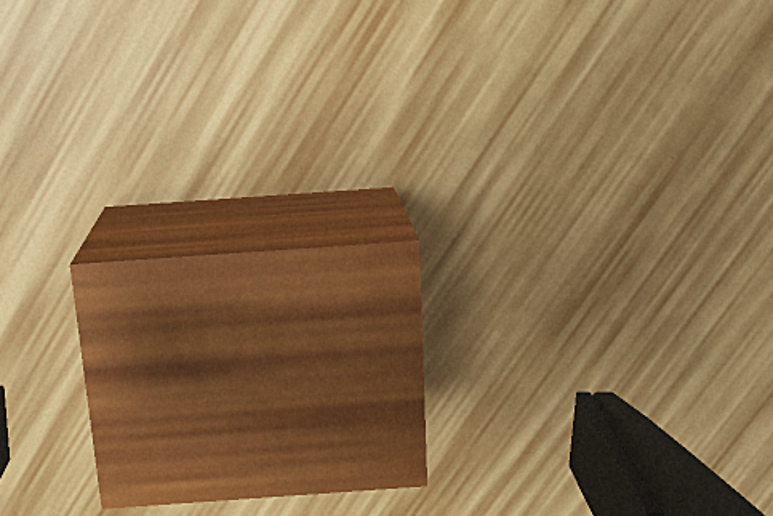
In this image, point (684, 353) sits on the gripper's right.
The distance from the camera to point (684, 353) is 200 millimetres.
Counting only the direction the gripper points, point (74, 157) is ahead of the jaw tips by 68 millimetres.
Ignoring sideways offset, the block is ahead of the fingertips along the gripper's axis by 34 millimetres.
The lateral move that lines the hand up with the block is 7 millimetres left.
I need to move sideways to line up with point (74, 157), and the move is 45 millimetres left.
